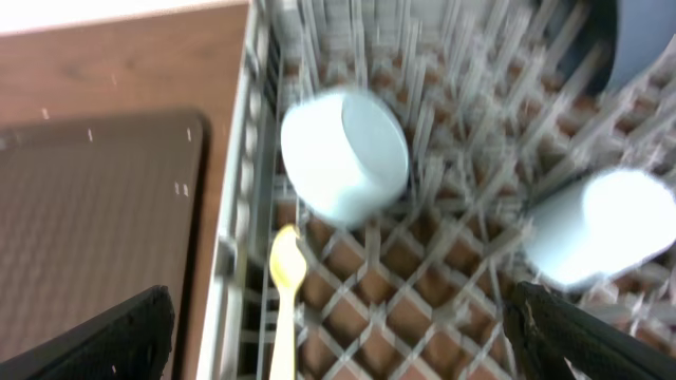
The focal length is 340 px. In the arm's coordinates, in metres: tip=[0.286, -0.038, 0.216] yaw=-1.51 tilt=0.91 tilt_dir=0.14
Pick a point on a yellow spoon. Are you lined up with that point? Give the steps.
Yellow spoon: pixel (287, 260)
Spot straight below the gripper: (360, 350)
Offset right in the image ~ -0.062 m
Offset up in the image ~ 0.071 m
Image right, in the arm's axes = (cos(yaw), sin(yaw)) = (cos(-1.51), sin(-1.51)) = (0.061, -0.998)
Image up, in the arm's axes = (-sin(yaw), cos(yaw)) = (0.998, 0.061)
Move = offset right * image right + offset up * image up = -0.062 * (0.061, -0.998) + 0.071 * (0.998, 0.061) = (0.067, 0.066) m
Goal = tip + move = (0.286, -0.038) + (0.067, 0.066) = (0.353, 0.028) m
Length of the move = sqrt(0.067**2 + 0.066**2) = 0.094 m
Lined up (within 0.02 m)? 0.094 >= 0.02, so no
